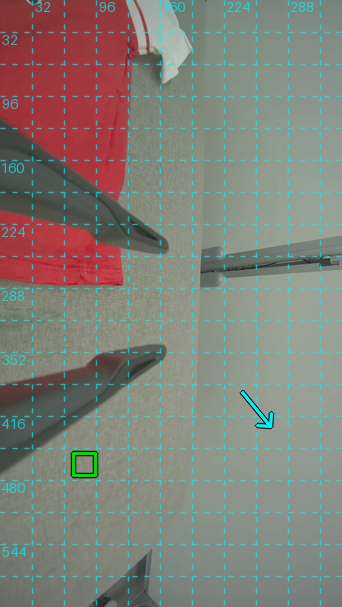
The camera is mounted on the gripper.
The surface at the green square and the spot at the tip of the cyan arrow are 0.424 m apart.
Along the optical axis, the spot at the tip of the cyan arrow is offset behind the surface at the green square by 0.287 m.
